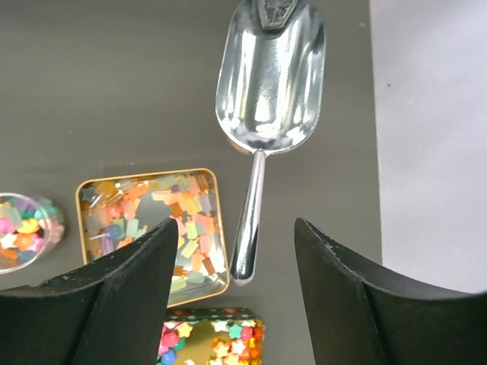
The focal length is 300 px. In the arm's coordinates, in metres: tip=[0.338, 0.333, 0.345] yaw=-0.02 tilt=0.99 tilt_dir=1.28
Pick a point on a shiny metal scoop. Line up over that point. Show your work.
Shiny metal scoop: at (269, 87)
Going straight down, the gripper lands at: (236, 225)
Offset right in the image ≈ 0.022 m
Offset up in the image ≈ 0.076 m
Image right, in the arm's axes = (cos(yaw), sin(yaw)) = (cos(-0.02), sin(-0.02)) = (1.000, -0.020)
Image up, in the arm's axes = (-sin(yaw), cos(yaw)) = (0.020, 1.000)
Move = offset right * image right + offset up * image up = 0.022 * (1.000, -0.020) + 0.076 * (0.020, 1.000) = (0.024, 0.076) m
New position = tip + move = (0.338, 0.333) + (0.024, 0.076) = (0.362, 0.409) m
Distance to move = sqrt(0.024^2 + 0.076^2) = 0.080 m
Lined up to begin with (within 0.02 m)? 0.080 >= 0.02, so no
